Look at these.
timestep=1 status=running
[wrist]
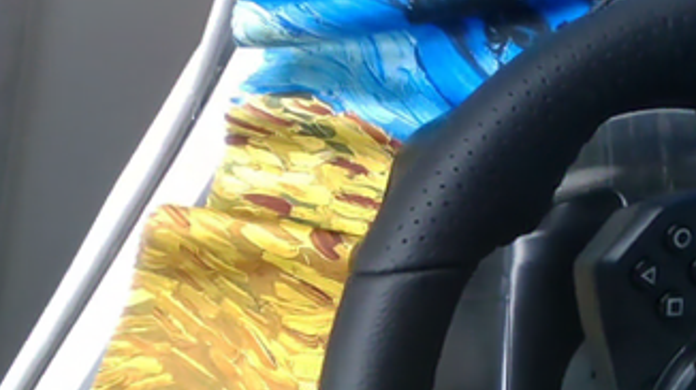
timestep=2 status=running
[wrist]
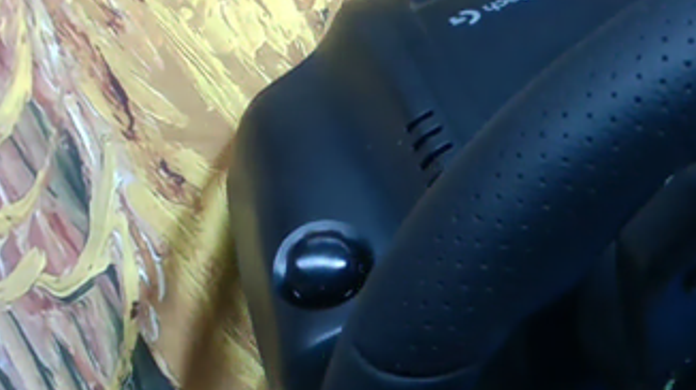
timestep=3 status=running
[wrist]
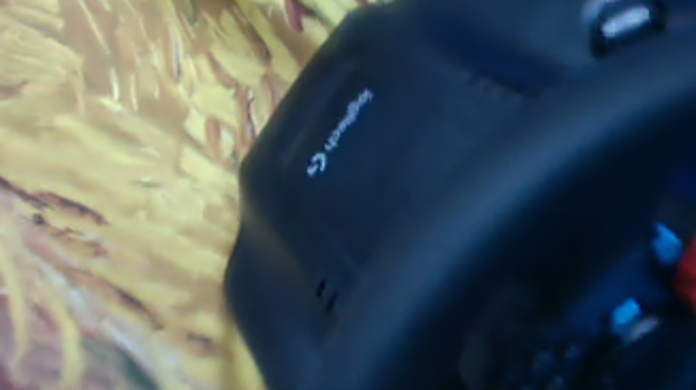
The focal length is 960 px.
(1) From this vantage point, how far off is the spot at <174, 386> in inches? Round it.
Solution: 22 inches
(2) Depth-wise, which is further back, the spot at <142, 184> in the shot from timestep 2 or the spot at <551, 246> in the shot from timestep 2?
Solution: the spot at <142, 184> in the shot from timestep 2
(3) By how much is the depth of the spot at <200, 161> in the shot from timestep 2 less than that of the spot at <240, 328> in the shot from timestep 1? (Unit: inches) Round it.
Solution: 5 inches
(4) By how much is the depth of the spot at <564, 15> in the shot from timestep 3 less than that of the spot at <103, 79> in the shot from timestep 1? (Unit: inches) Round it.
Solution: 20 inches
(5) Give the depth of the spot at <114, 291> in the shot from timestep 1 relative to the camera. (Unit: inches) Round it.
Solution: 25 inches
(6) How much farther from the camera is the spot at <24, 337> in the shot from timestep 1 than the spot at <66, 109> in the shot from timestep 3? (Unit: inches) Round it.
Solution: 10 inches
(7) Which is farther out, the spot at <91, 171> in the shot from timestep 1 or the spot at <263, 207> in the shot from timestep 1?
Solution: the spot at <91, 171> in the shot from timestep 1
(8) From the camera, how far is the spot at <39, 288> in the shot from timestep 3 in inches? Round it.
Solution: 23 inches
